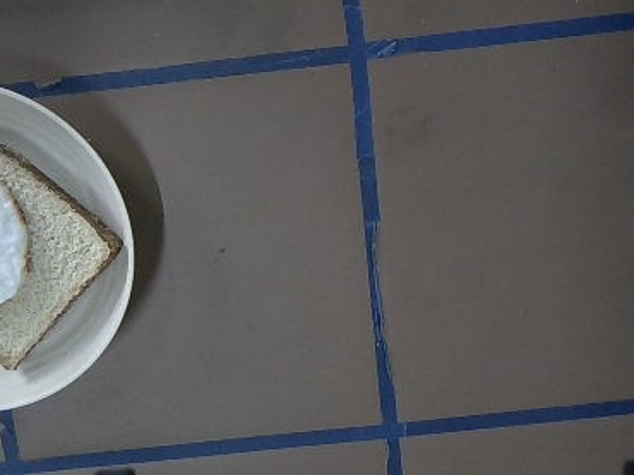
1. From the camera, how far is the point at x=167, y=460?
52.1 cm.
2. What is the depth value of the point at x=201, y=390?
50.8 cm.
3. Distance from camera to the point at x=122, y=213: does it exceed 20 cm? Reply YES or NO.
YES.
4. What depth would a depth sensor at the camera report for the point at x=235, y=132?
46.8 cm.
